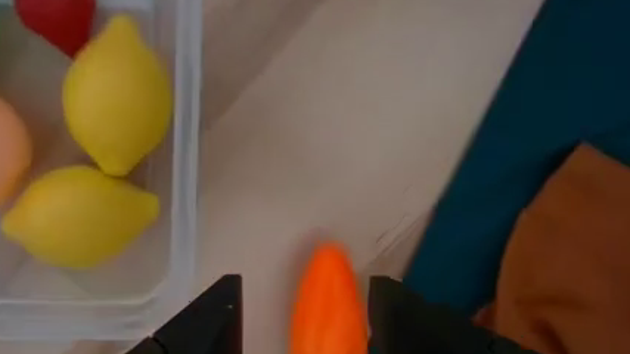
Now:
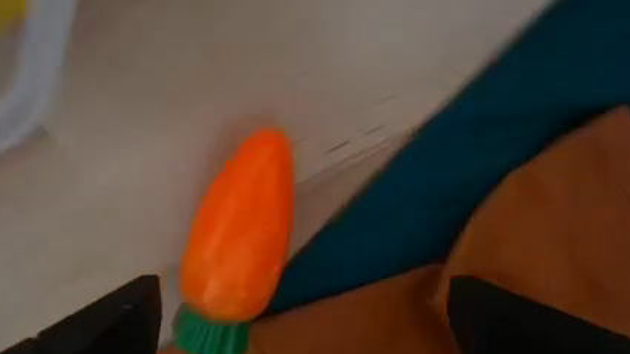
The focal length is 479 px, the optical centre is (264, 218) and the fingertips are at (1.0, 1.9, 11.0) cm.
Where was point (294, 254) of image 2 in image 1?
[372, 331]
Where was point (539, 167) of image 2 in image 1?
[539, 204]
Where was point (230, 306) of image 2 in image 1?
out of view
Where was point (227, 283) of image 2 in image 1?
out of view
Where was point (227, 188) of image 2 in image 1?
[310, 295]
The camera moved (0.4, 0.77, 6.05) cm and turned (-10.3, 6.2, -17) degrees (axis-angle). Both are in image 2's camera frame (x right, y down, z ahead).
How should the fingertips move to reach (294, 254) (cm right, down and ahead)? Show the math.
Match in image 1: (372, 331)
Lens distortion: small
Corrected for the turn = (372, 331) rotated by (10.3, -6.2, 17) degrees = (293, 261)
Parallax in y = 261 - 254 = 7 px, too small to triangulate
Depth: about 21.0 cm
Right of the camera = (x - centre x) * depth / focal length = (294 - 264) * 21.0 / 479 = 1.3 cm
Down from the camera = (y - centre y) * depth / focal length = (254 - 218) * 21.0 / 479 = 1.6 cm
Offset = (right, down, depth) - fingertips = (1.3, 1.6, 21.0) - (1.0, 1.9, 11.0) = (0.3, -0.3, 10.0) cm
Between the fingers? no
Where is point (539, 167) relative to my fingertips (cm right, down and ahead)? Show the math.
Match in image 1: (539, 204)
Lens distortion: small
Corrected for the turn = (539, 204) rotated by (10.3, -6.2, 17) degrees = (481, 191)
Parallax in x = 481 - 539 = -58 px
Pixels from centre = 481 - 264 = 217 px
Depth = (focal length * move right - pixels from centre * move ahead) / parallax = (479 * 0.4 - 217 * 6.05) / (-58) = (191.6 - 1312.85) / (-58) = -1121.25 / (-58) = 19.3 cm
Right of the camera = (x - centre x) * depth / focal length = (539 - 264) * 19.3 / 479 = 11.1 cm
Down from the camera = (y - centre y) * depth / focal length = (167 - 218) * 19.3 / 479 = -2.1 cm
Offset = (right, down, depth) - fingertips = (11.1, -2.1, 19.3) - (1.0, 1.9, 11.0) = (10.1, -4.0, 8.3) cm
Between the fingers? no
